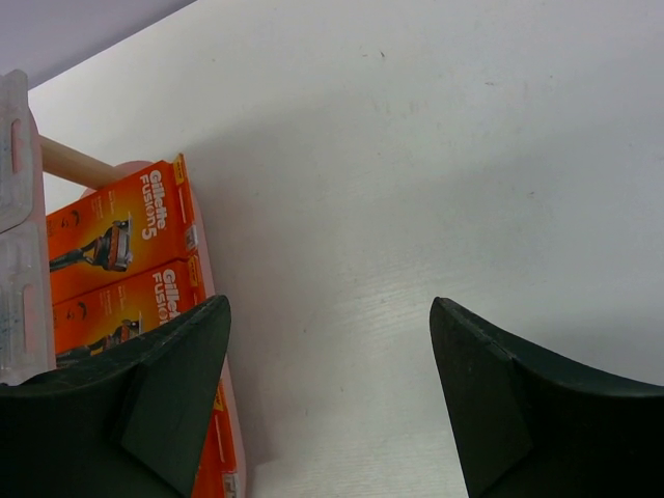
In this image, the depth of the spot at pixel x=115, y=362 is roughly 8.4cm.
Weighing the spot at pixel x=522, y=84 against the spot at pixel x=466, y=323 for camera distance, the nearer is the spot at pixel x=466, y=323.
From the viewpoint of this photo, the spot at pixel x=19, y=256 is 21.8cm away.
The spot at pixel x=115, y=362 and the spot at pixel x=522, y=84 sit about 36.1cm from each other.
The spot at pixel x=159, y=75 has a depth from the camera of 47.8cm.
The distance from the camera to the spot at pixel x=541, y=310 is 30.0cm.
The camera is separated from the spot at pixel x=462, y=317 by 11.5cm.
